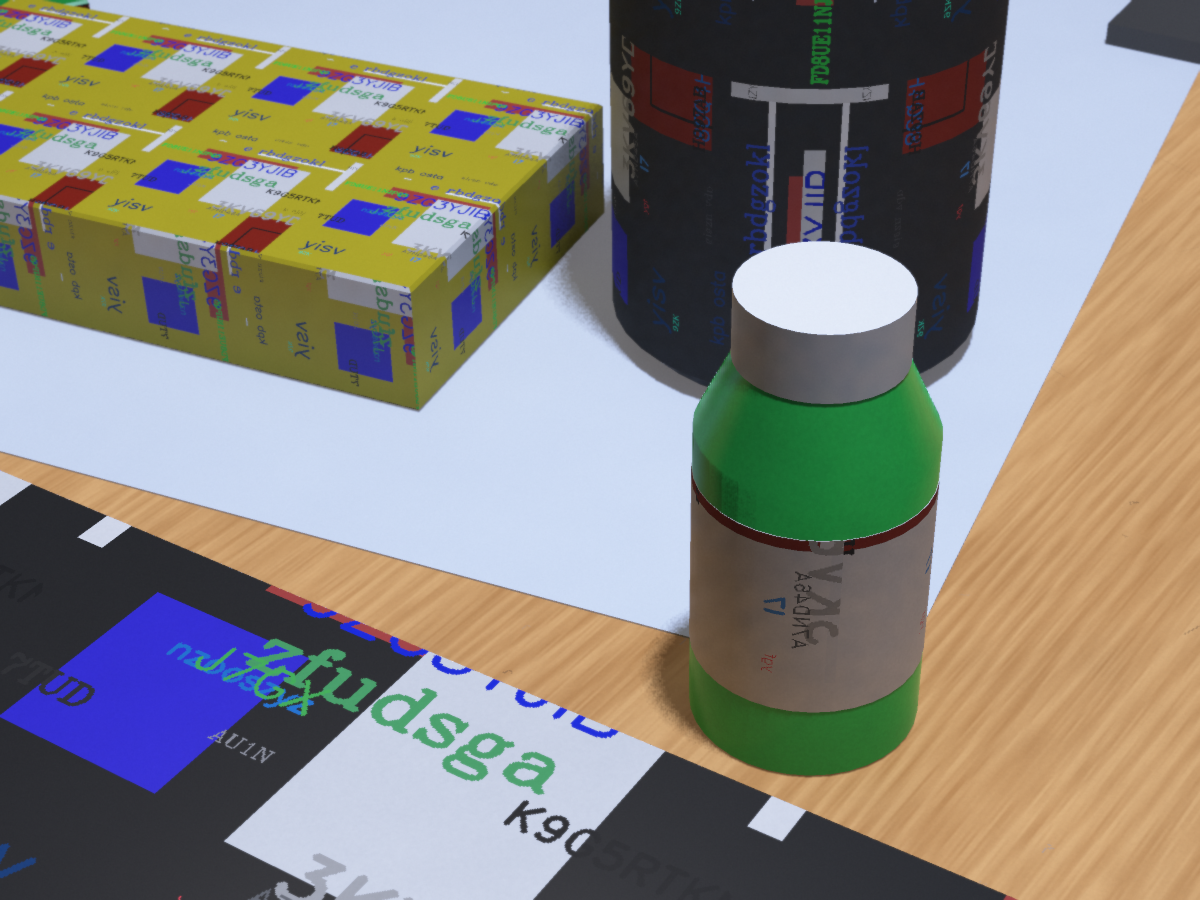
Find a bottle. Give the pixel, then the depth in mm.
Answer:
(813,514), 347 mm

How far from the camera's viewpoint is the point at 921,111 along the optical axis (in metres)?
0.437

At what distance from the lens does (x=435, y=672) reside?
0.324 meters

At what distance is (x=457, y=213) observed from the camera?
1.599ft

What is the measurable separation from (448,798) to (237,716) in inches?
1.45

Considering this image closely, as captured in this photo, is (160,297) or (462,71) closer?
(160,297)

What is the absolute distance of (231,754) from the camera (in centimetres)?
31.0

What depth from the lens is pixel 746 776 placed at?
380 mm

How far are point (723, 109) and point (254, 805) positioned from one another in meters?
0.195

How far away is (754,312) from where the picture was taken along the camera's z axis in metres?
0.340

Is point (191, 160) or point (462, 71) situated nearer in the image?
point (191, 160)

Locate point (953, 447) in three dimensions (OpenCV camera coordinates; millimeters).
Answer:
(77, -1, 463)

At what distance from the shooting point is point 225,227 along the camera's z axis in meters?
0.483

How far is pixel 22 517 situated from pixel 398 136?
0.623 feet

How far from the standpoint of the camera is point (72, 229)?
0.493 meters

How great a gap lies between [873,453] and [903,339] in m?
0.019

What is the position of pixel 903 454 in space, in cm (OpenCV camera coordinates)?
(5.0, 0.1, 34.8)

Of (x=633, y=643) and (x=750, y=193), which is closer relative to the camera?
(x=633, y=643)
